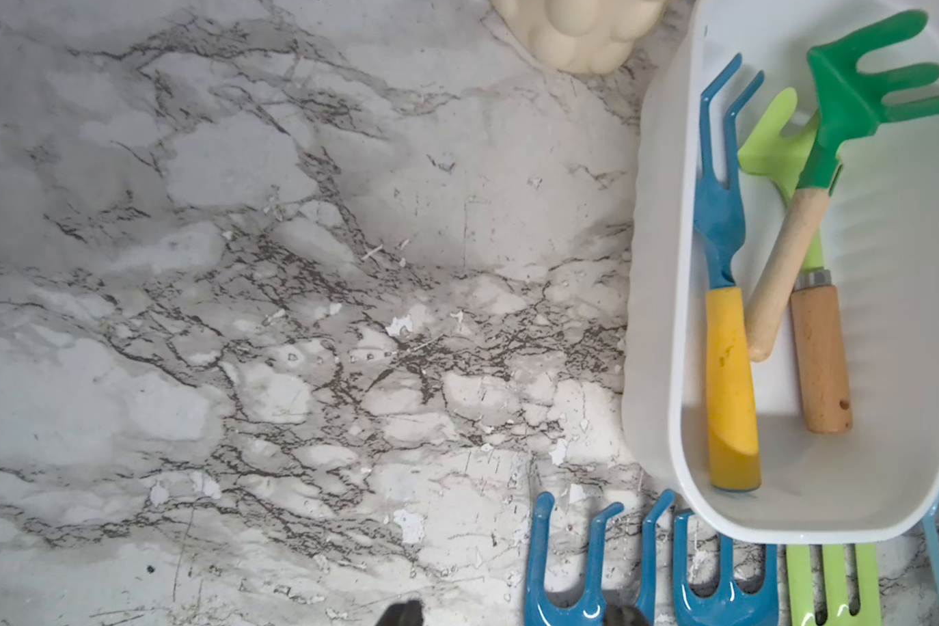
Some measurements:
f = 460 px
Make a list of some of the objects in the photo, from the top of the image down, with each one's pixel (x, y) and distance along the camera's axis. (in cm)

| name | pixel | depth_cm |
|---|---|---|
| blue garden fork | [719, 223] | 24.6 |
| light green garden fork | [823, 380] | 25.9 |

